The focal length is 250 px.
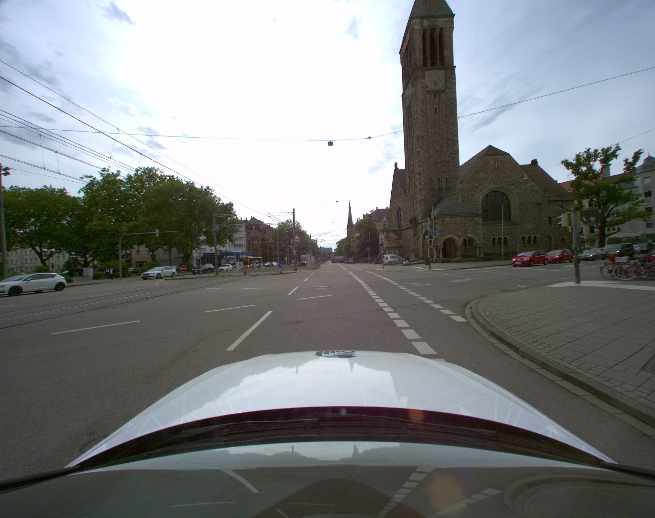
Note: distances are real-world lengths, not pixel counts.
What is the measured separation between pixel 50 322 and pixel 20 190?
240 feet

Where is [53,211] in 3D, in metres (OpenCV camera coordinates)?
(-53.54, -8.80, 47.05)

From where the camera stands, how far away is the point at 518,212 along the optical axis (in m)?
43.0

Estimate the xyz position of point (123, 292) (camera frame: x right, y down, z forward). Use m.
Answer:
(-11.55, 1.90, 13.59)

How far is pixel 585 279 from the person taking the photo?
1153cm

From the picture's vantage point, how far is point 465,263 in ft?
100

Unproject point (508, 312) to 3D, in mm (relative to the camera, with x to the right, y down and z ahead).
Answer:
(4105, 1261, 5708)

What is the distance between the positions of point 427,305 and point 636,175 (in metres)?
92.3

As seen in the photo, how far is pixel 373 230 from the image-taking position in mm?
67342

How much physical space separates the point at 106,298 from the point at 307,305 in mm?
9906

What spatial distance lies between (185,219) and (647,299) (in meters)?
55.0

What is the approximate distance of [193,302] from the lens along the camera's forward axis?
8.92 metres

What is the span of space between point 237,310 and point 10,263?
1389 inches

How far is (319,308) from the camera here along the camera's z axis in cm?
742

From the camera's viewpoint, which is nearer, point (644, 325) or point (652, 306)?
point (644, 325)

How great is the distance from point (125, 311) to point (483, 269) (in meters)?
24.6

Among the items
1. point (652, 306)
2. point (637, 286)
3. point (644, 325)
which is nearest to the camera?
point (644, 325)

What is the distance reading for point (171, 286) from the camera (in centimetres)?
1585

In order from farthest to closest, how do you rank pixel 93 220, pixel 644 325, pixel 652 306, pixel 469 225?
pixel 93 220
pixel 469 225
pixel 652 306
pixel 644 325

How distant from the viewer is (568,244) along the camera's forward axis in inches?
1730

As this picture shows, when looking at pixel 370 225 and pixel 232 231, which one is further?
pixel 370 225

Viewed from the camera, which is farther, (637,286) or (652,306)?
(637,286)

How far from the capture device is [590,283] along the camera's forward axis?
9888mm
